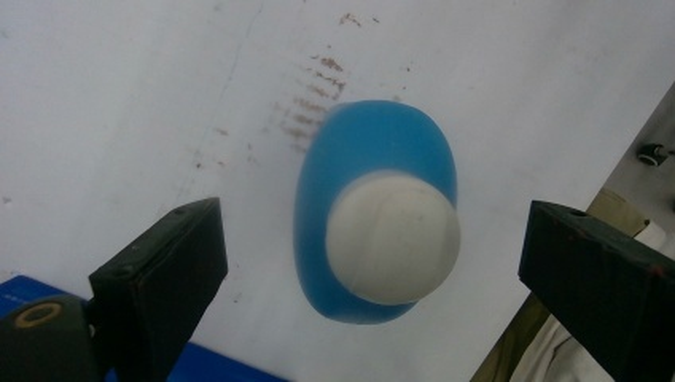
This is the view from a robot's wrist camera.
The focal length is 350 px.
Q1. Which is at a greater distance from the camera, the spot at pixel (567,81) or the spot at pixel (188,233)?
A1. The spot at pixel (567,81).

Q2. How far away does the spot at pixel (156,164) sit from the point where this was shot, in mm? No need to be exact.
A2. 260 millimetres.

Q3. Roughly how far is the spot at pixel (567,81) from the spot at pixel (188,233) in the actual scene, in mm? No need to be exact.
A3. 298 millimetres.

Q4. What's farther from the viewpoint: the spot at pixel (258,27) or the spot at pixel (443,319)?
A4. The spot at pixel (443,319).

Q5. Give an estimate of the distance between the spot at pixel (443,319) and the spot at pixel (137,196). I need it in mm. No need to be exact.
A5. 271 millimetres.

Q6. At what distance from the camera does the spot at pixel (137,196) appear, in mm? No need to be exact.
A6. 264 millimetres.

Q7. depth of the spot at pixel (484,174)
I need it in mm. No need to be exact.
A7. 276 millimetres.

